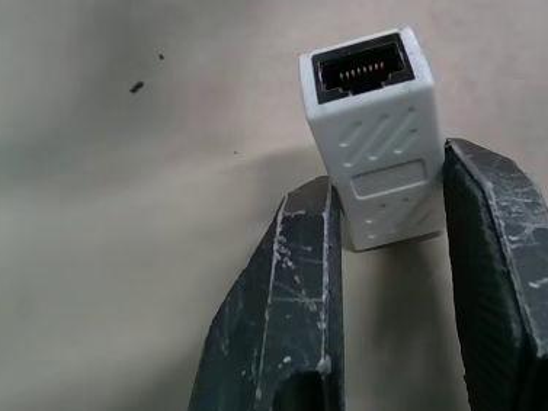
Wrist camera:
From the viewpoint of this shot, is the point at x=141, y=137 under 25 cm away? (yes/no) yes
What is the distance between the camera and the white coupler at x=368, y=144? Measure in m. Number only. 0.088
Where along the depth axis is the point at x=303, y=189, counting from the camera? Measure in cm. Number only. 9.1
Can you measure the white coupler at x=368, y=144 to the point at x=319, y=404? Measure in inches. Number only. 1.6
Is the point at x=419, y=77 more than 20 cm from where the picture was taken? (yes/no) no
